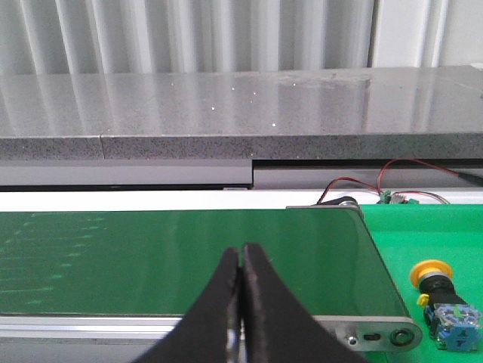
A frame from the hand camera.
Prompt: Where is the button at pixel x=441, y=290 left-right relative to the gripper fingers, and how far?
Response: right by 0.178 m

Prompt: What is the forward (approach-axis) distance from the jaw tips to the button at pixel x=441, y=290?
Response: 0.182 m

